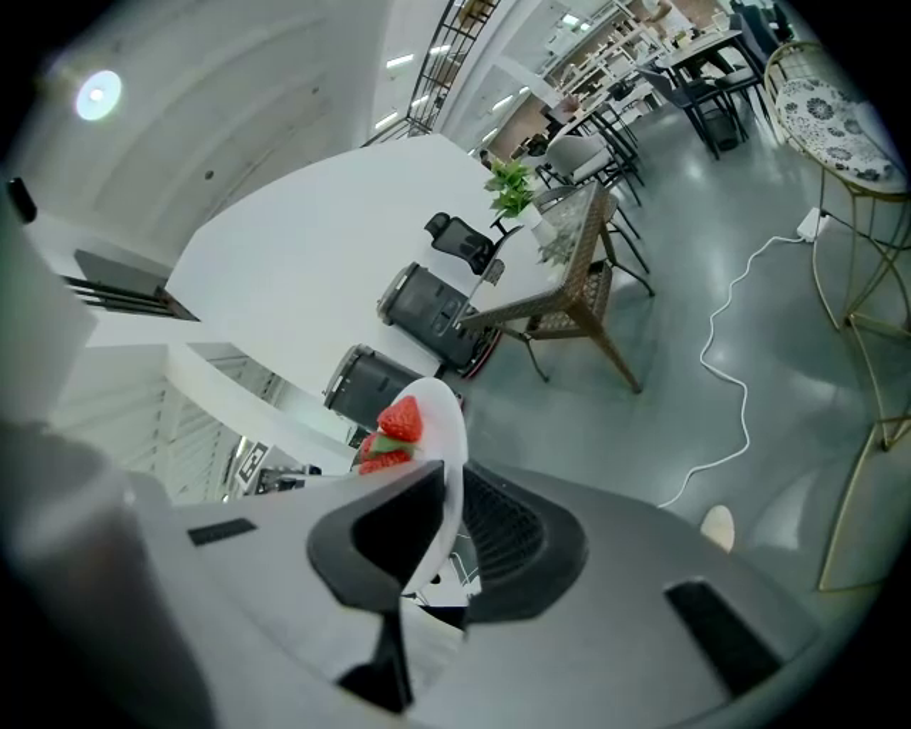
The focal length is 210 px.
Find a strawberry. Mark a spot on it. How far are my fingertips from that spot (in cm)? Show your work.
Where the fingertips would meet: pixel (441, 461), depth ≈ 10.7 cm
Strawberry: pixel (400, 422), depth ≈ 13.7 cm
Ahead = object depth − fingertip depth = 13.7 − 10.7 = 3.0 cm
Right of the fingertips ≈ -2.9 cm
Down from the fingertips ≈ -1.2 cm
Distance = √(ahead² + right² + down²) = √(3.0² + (-2.9)² + (-1.2)²) = 4.3 cm
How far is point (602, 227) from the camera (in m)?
0.685
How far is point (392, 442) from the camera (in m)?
0.139
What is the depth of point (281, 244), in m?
1.780
